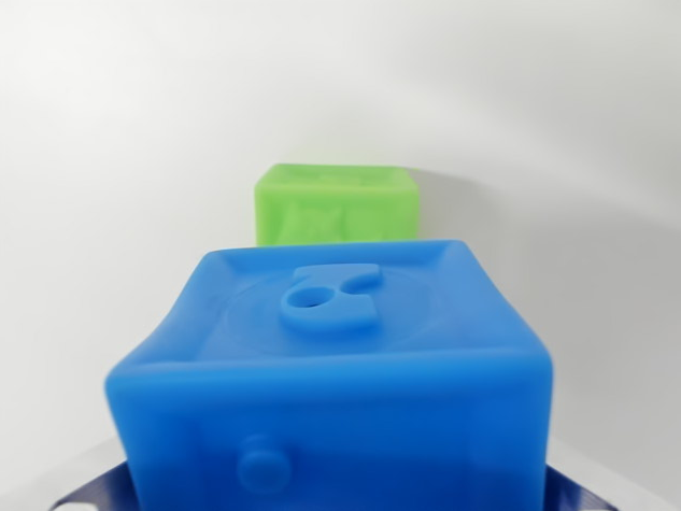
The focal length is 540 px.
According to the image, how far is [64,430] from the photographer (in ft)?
0.856

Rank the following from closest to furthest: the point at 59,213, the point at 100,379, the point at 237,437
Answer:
the point at 237,437 → the point at 59,213 → the point at 100,379

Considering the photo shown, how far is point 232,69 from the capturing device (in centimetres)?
21.6

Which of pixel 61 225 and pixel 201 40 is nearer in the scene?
pixel 201 40

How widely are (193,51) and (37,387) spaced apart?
16.8cm

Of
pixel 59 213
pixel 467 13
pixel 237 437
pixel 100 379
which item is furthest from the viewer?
pixel 100 379

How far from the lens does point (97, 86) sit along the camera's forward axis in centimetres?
21.9

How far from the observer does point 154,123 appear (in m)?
0.222

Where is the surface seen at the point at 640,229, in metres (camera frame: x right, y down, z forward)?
(0.128, -0.011, 0.231)

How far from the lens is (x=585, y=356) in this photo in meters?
0.248

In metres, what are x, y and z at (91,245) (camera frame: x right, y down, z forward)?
(-0.106, -0.004, 0.236)

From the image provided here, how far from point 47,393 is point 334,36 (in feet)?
0.668

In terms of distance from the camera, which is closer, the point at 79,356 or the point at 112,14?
the point at 112,14

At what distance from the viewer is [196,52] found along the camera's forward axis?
0.215 m

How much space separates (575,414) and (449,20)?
184 millimetres

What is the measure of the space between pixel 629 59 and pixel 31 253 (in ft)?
0.847

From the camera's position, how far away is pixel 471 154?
0.734ft

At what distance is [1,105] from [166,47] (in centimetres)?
7.1

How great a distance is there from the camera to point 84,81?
218mm

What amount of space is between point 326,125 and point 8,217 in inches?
5.49

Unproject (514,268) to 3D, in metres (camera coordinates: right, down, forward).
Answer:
(0.076, 0.006, 0.237)

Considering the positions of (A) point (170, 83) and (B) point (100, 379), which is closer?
(A) point (170, 83)

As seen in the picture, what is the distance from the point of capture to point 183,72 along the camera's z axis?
0.217 m
